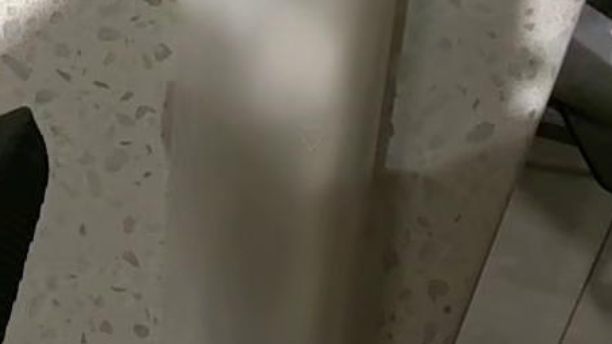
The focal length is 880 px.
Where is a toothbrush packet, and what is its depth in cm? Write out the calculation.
Pixel: (286, 136)
Edge pixels: (168, 101), (380, 129)
Apparent size = √((380 − 168)² + (129 − 101)²) = 214 px
True size ≈ 3.9 cm
Distance = focal length × true size ÷ apparent size = 880 × 3.9 ÷ 214 = 16.0 cm
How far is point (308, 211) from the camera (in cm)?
15.7
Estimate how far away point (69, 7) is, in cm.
16.0
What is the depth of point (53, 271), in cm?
17.7
